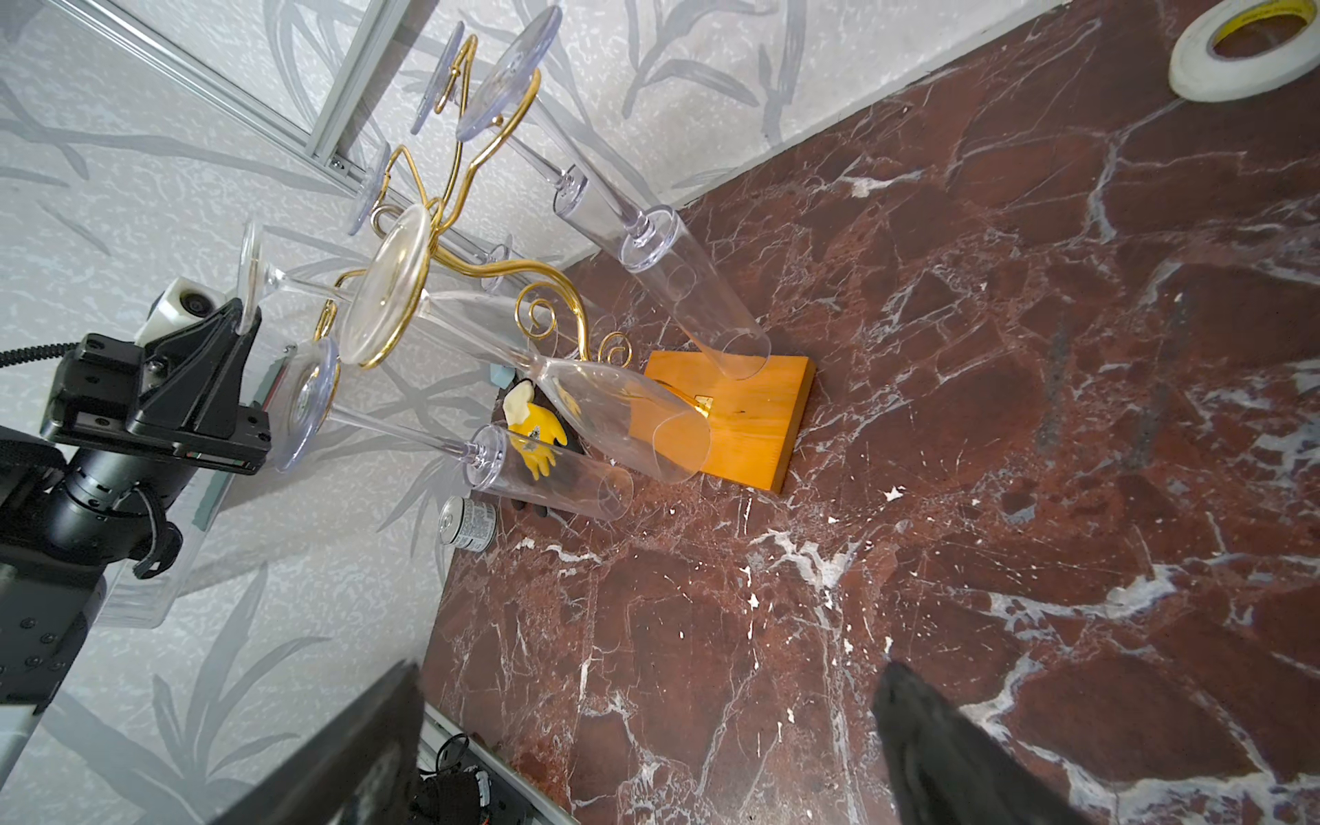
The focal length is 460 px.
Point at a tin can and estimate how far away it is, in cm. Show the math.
Pixel: (465, 517)
Edge pixels: (441, 517), (494, 531)
Apparent span = √((494 − 441)² + (531 − 517)²) = 55 px
Actual span ≈ 8.7 cm
Distance from the camera = focal length × actual span / apparent span = 460 × 8.7 / 55 = 72.8 cm
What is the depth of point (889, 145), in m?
0.460
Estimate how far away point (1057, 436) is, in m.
0.299
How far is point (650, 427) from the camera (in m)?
0.301
